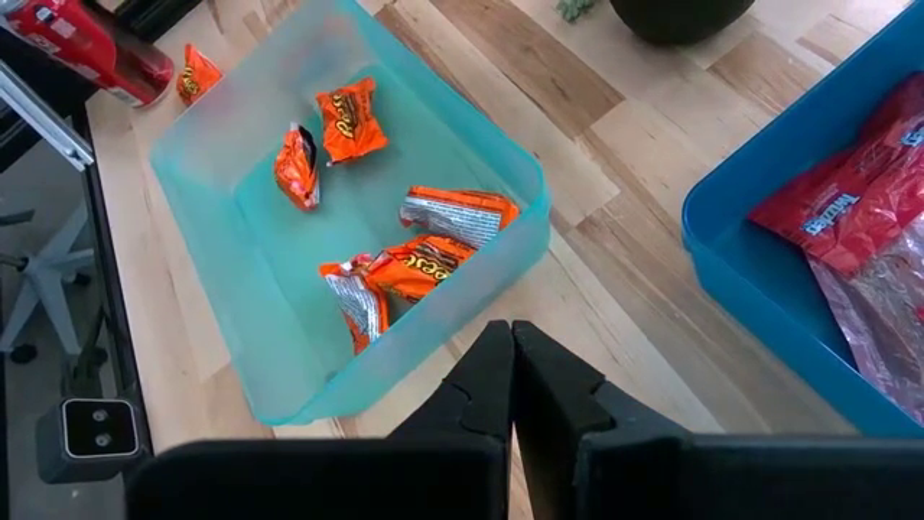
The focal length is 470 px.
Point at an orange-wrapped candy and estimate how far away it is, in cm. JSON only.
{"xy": [354, 136], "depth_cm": 34.0}
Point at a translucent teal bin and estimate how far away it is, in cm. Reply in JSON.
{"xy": [262, 244], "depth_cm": 36.0}
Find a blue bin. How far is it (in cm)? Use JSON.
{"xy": [765, 257], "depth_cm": 23.4}
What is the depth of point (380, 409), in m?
0.281
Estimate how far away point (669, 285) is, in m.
0.249
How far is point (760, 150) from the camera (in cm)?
19.9
